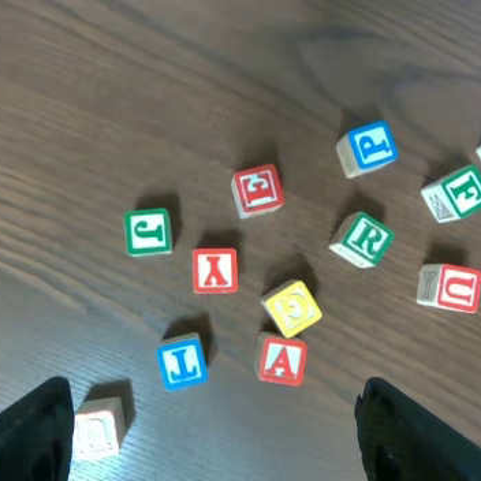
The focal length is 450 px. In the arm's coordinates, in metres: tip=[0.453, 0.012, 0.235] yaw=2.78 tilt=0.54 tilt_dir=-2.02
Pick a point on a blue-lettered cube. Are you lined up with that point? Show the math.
Blue-lettered cube: pixel (179, 350)
Going straight down, the gripper lands at: (193, 317)
Gap right in the image: about -0.010 m
Gap up in the image: about -0.020 m
Image right, in the arm's axes = (cos(yaw), sin(yaw)) = (cos(2.78), sin(2.78)) = (-0.935, 0.354)
Image up, in the arm's axes = (-sin(yaw), cos(yaw)) = (-0.354, -0.935)
Move = gap right * image right + gap up * image up = -0.010 * (-0.935, 0.354) + (-0.020) * (-0.354, -0.935) = (0.016, 0.015) m
Target = tip + move = (0.453, 0.012) + (0.016, 0.015) = (0.469, 0.027) m
Distance to move = sqrt(0.016^2 + 0.015^2) = 0.022 m
Lined up (within 0.02 m)? 0.022 >= 0.02, so no
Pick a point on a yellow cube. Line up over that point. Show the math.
Yellow cube: pixel (289, 302)
Going straight down, the gripper lands at: (193, 317)
Gap right in the image: about 0.066 m
Gap up in the image: about 0.013 m
Image right, in the arm's axes = (cos(yaw), sin(yaw)) = (cos(2.78), sin(2.78)) = (-0.935, 0.354)
Image up, in the arm's axes = (-sin(yaw), cos(yaw)) = (-0.354, -0.935)
Move = gap right * image right + gap up * image up = 0.066 * (-0.935, 0.354) + 0.013 * (-0.354, -0.935) = (-0.066, 0.011) m
Target = tip + move = (0.453, 0.012) + (-0.066, 0.011) = (0.387, 0.023) m
Distance to move = sqrt((-0.066)^2 + 0.011^2) = 0.067 m
Lined up before moving (within 0.02 m)? 0.067 >= 0.02, so no
